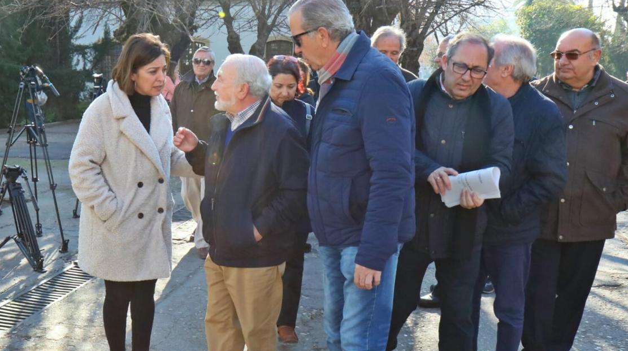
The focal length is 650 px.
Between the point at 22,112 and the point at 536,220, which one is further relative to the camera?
the point at 22,112

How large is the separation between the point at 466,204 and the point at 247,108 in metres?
1.09

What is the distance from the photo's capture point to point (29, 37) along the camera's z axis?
752 inches

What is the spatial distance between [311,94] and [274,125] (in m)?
1.92

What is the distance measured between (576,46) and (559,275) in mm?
1338

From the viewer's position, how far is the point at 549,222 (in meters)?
3.68

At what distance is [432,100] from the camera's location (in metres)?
3.13

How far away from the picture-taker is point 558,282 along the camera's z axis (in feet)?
12.7

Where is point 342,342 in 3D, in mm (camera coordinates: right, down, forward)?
(125, 723, 2805)

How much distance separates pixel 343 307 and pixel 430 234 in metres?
0.58

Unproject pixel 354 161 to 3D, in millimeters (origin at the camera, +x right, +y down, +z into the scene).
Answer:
(160, -56, 2592)

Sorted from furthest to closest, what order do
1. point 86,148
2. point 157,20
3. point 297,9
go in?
1. point 157,20
2. point 86,148
3. point 297,9

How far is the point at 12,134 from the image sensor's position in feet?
21.7

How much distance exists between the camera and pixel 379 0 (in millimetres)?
10763

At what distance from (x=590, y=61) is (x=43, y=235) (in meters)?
5.33

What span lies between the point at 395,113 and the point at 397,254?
64cm

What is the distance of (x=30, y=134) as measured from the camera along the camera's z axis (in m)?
6.53

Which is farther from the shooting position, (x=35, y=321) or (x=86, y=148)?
(x=35, y=321)

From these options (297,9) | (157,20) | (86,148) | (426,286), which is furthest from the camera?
(157,20)

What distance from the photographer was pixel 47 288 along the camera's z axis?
5.04 metres

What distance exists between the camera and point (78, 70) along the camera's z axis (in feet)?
66.7

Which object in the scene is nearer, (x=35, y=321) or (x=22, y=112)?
(x=35, y=321)

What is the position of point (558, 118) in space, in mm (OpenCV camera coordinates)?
(1239, -290, 3295)
